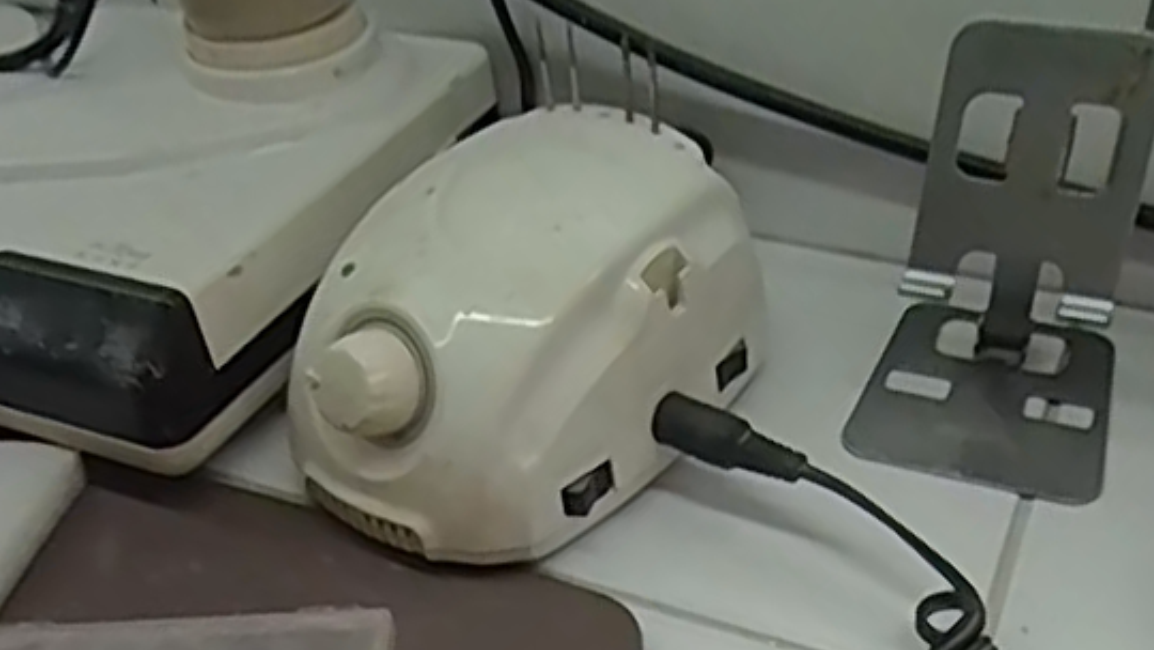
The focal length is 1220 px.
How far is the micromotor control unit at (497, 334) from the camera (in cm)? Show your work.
Endpoints: (297, 336), (766, 336)
Actual span ≈ 14.2 cm
Apparent span = 766 - 297 = 469 px
Distance from the camera = focal length · actual span / apparent span = 1220 · 14.2 / 469 = 36.9 cm
